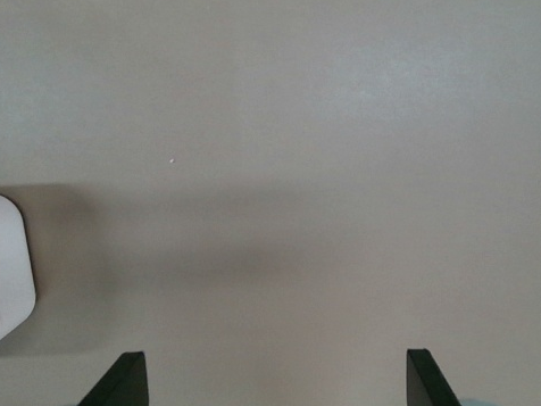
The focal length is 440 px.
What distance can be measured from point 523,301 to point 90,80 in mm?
672

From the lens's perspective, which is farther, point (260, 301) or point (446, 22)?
point (260, 301)

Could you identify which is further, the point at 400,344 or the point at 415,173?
the point at 400,344

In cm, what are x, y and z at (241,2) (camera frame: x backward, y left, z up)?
(-56.7, 3.7, 25.8)

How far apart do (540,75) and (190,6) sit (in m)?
0.463

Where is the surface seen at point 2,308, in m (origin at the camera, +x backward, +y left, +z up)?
(-0.581, 0.336, -0.133)

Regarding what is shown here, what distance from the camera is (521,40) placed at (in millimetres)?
532

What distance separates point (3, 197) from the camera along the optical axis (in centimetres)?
63.5

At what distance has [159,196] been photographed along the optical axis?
626 mm

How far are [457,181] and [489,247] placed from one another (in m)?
0.104

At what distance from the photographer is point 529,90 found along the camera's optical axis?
542 millimetres

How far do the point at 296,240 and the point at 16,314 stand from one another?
0.388 meters

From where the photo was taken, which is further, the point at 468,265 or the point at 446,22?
the point at 468,265

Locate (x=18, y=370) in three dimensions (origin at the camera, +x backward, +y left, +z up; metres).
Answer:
(-0.702, 0.383, -0.255)

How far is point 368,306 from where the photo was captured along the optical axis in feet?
2.032

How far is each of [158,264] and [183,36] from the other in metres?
0.315

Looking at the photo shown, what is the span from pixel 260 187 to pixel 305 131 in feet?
0.318

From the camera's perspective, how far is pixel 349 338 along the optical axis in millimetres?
631

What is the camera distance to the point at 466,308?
603 millimetres

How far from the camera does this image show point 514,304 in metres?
0.594

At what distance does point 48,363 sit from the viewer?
0.694 meters
